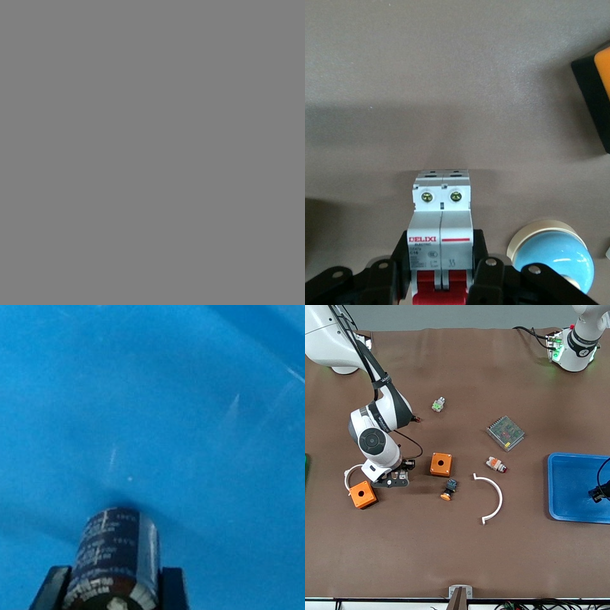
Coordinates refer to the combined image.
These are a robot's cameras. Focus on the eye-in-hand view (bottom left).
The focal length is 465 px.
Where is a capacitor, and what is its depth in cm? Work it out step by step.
Position in the image: (113, 568)
Edge pixels: (68, 584), (157, 584)
Span in pixels = 157 - 68 = 89 px
Actual span ~ 2.7 cm
Depth = focal length * actual span / span in pixels = 465 * 2.7 / 89 = 14.1 cm
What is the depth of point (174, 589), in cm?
14.4
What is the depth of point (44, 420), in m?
0.17
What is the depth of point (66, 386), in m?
0.17
